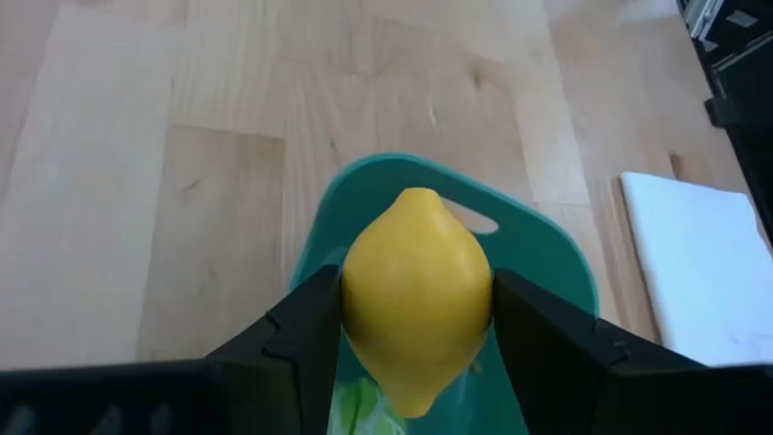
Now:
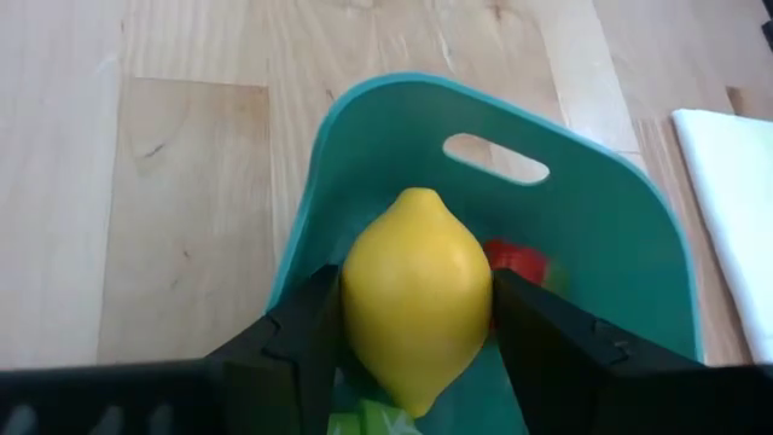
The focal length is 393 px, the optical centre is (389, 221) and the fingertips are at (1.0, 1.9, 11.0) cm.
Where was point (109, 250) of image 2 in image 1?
[151, 263]
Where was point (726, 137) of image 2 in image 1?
[663, 197]
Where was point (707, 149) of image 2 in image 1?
[646, 206]
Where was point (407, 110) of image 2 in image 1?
[392, 177]
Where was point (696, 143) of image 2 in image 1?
[638, 199]
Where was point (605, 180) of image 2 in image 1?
[539, 236]
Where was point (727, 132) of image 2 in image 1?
[664, 192]
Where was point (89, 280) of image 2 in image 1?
[133, 287]
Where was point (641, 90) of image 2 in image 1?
[596, 153]
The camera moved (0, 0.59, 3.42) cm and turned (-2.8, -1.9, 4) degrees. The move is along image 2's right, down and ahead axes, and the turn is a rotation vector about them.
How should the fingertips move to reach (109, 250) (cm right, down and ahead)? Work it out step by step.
Same point in image 1: (151, 263)
Lens distortion: small
Corrected for the turn = (151, 263) rotated by (2.8, 1.9, -4) degrees = (172, 259)
Parallax in x = 172 - 109 = 63 px
Pixels from centre = 172 - 389 = -217 px
Depth = (focal length · move right - pixels from centre · move ahead) / parallax = (393 · 0 - (-217) · 3.42) / 63 = (0 - (-742.14)) / 63 = 742.14 / 63 = 11.8 cm
Right of the camera = (x - centre x) · depth / focal length = (109 - 389) · 11.8 / 393 = -8.4 cm
Down from the camera = (y - centre y) · depth / focal length = (250 - 221) · 11.8 / 393 = 0.9 cm
Offset = (right, down, depth) - fingertips = (-8.4, 0.9, 11.8) - (1.0, 1.9, 11.0) = (-9.4, -1.0, 0.8) cm
Between the fingers? no
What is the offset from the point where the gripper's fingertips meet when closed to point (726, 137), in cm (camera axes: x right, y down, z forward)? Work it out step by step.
Same point in image 1: (663, 197)
Lens distortion: small
Corrected for the turn = (663, 197) rotated by (2.8, 1.9, -4) degrees = (681, 157)
Parallax in x = 681 - 726 = -45 px
Pixels from centre = 681 - 389 = 292 px
Depth = (focal length · move right - pixels from centre · move ahead) / parallax = (393 · 0 - 292 · 3.42) / (-45) = (0 - 998.64) / (-45) = -998.64 / (-45) = 22.2 cm
Right of the camera ≈ 19.3 cm
Down from the camera ≈ -4.8 cm
Offset = (right, down, depth) - fingertips = (19.3, -4.8, 22.2) - (1.0, 1.9, 11.0) = (18.3, -6.7, 11.2) cm
Between the fingers? no
